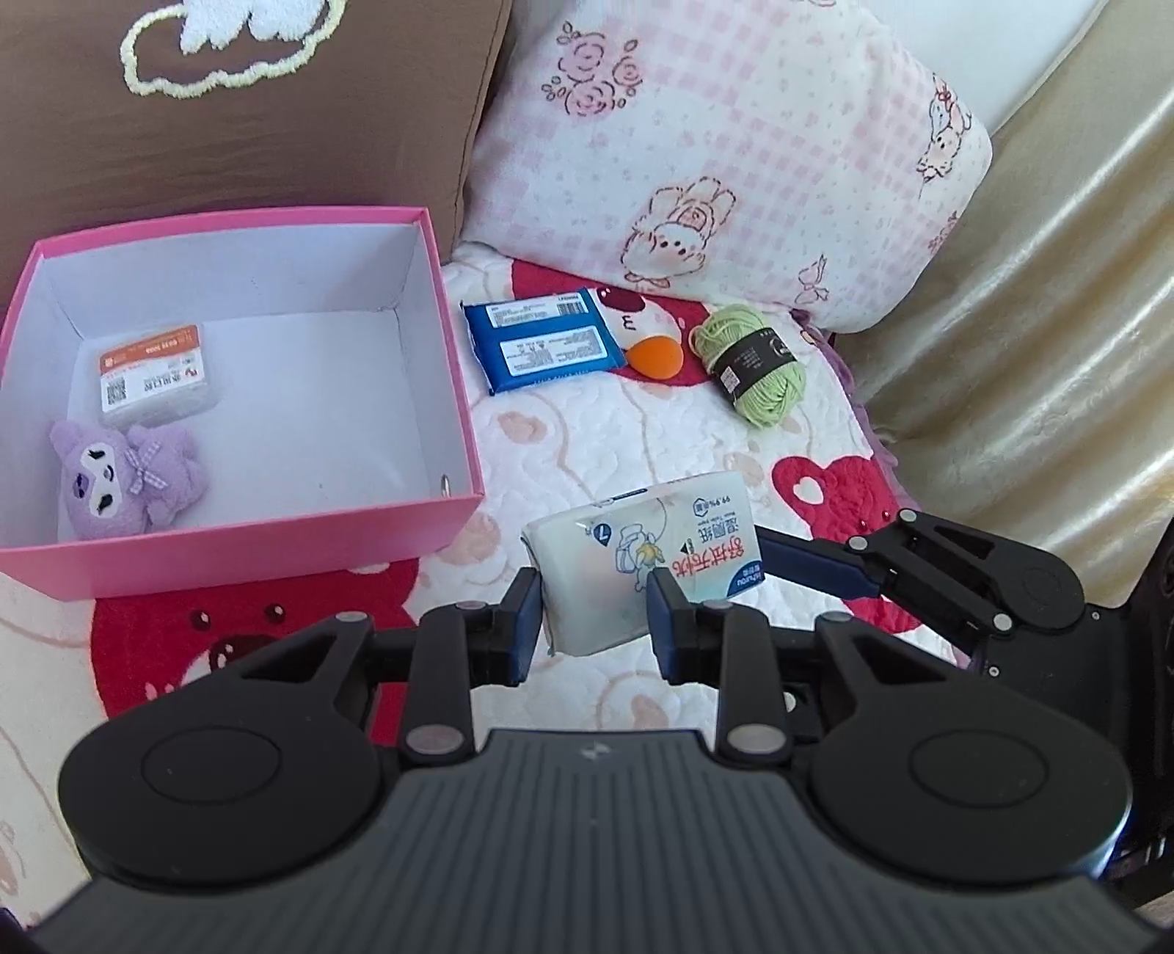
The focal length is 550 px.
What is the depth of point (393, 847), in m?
0.041
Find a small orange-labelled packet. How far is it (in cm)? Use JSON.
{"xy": [155, 374], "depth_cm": 27.2}
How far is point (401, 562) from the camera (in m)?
0.335
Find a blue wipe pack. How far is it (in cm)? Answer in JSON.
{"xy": [547, 348], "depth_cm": 44.4}
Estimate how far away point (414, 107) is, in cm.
30.3
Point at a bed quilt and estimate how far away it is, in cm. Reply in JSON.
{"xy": [588, 454], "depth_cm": 43.1}
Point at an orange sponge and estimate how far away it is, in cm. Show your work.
Location: (656, 357)
Opposite edges: (626, 358), (682, 358)
Size in pixels = 682 − 626 = 56 px
True size ≈ 5.1 cm
Distance from the camera = focal length × true size ÷ size in pixels = 550 × 5.1 ÷ 56 = 50.1 cm
